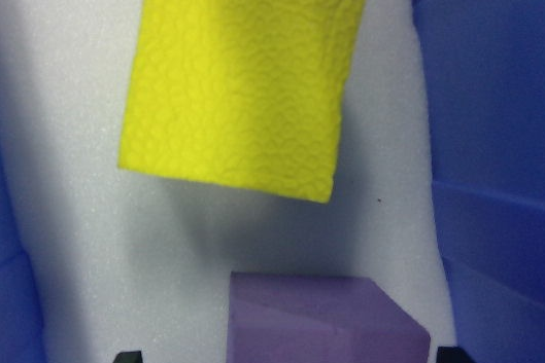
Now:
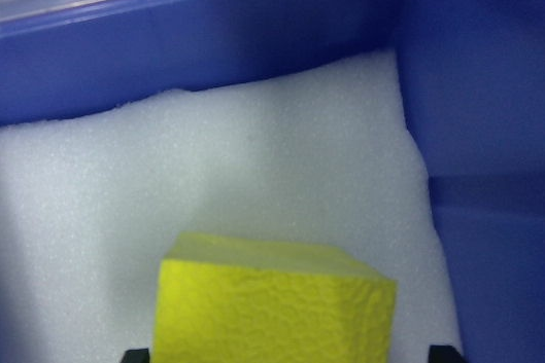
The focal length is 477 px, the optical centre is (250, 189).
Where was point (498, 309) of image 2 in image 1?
[463, 80]
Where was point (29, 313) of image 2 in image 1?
[26, 72]
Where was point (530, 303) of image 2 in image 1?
[491, 55]
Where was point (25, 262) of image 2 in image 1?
[23, 23]
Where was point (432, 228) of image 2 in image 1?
[411, 26]
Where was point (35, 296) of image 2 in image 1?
[32, 57]
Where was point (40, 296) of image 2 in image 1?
[37, 57]
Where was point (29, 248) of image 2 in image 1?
[28, 10]
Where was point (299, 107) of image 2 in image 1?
out of view
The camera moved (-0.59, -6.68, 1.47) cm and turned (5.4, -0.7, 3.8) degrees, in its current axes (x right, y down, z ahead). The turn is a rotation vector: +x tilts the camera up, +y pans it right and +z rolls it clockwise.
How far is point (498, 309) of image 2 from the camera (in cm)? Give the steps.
Match in image 1: (463, 80)
Lens distortion: small
With the camera's turn undone = (463, 80) rotated by (-5.4, 0.7, -3.8) degrees = (460, 112)
Parallax in y = 112 − 309 = -197 px
Pixels from centre = 112 − 189 = -77 px
Depth = (focal length × move down − pixels from centre × move ahead) ÷ parallax = (477 × (-6.68) − (-77) × 1.47) ÷ (-197) = (-3186.36 − (-113.19)) ÷ (-197) = -3073.17 ÷ (-197) = 15.6 cm
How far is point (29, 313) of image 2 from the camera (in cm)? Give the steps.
Match in image 1: (26, 72)
Lens distortion: small
With the camera's turn undone = (26, 72) rotated by (-5.4, 0.7, -3.8) degrees = (31, 134)
Parallax in y = 134 − 313 = -179 px
Pixels from centre = 134 − 189 = -55 px
Depth = (focal length × move down − pixels from centre × move ahead) ÷ parallax = (477 × (-6.68) − (-55) × 1.47) ÷ (-179) = (-3186.36 − (-80.85)) ÷ (-179) = -3105.51 ÷ (-179) = 17.3 cm
